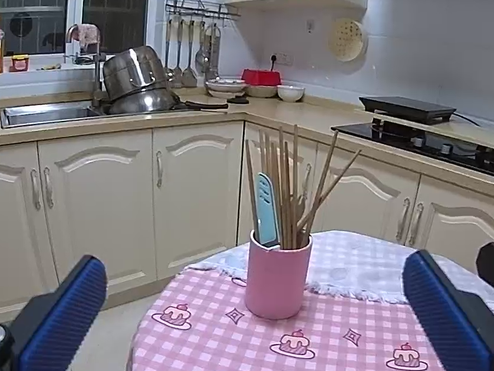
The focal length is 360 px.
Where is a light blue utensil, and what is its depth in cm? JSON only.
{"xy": [267, 232], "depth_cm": 48.1}
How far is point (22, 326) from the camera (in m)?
0.07
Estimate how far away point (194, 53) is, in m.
1.96
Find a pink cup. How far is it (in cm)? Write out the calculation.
Position in the image: (277, 271)
Edges: (247, 273), (305, 280)
Size in pixels = √((305 − 247)² + (280 − 273)²) = 58 px
True size ≈ 7.5 cm
Distance = focal length × true size / size in pixels = 360 × 7.5 / 58 = 46.6 cm
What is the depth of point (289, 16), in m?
2.03
